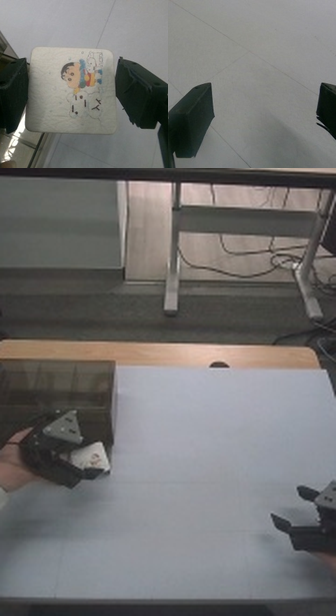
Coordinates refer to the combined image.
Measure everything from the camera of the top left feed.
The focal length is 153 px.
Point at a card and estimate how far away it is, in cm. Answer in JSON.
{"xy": [72, 90], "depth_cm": 8.9}
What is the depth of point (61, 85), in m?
0.090
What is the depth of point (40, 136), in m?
0.158
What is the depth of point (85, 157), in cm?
15.2
